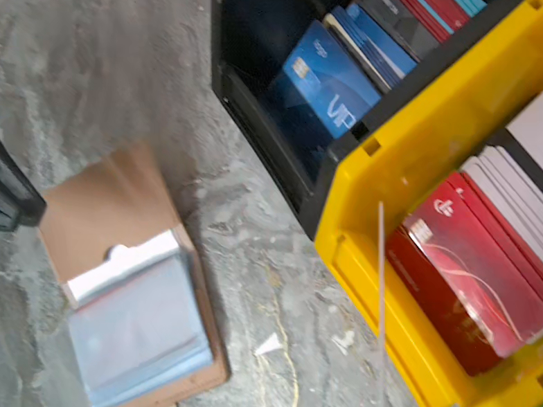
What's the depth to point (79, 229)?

35.7 centimeters

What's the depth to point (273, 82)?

31.6 centimeters

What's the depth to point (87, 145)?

39.8 centimeters

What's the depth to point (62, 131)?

41.4 centimeters

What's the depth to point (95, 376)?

32.8 centimeters

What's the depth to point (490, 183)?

22.7 centimeters

